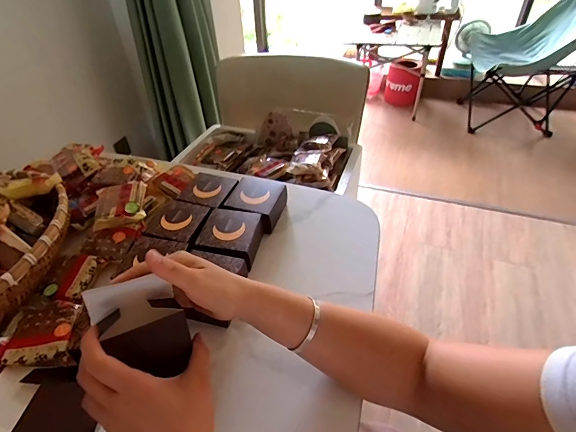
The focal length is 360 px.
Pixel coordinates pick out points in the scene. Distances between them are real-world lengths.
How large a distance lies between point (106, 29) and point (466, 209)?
1.709m

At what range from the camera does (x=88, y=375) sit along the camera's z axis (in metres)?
0.304

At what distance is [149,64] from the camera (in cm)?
131.5

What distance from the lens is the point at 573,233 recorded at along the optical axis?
1501 millimetres

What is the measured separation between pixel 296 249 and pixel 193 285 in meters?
0.286

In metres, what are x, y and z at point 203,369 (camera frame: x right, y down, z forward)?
(-0.080, 0.144, 0.341)

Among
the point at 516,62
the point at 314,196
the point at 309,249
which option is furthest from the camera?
the point at 516,62

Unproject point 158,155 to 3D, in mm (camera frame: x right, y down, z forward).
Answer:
(-669, -314, 1798)

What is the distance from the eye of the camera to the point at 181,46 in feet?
4.095

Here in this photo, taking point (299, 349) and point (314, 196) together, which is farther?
point (314, 196)

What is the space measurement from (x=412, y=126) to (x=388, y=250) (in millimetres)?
967

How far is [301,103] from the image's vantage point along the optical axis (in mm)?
1043

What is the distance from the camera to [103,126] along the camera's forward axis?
5.193 feet

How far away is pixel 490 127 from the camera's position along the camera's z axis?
6.434 ft

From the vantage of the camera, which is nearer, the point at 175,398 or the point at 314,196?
the point at 175,398

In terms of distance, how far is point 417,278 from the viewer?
147.7 centimetres

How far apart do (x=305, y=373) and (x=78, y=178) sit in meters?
0.541

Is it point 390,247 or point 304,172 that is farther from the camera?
point 390,247

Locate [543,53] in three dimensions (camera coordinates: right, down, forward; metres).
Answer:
(1.344, -0.860, 1.983)

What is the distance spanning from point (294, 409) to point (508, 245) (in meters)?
1.402

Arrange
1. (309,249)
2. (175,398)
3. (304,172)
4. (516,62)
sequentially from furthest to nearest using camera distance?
(516,62)
(304,172)
(309,249)
(175,398)

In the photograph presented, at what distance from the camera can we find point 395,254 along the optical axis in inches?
58.17

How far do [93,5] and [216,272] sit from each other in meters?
1.449
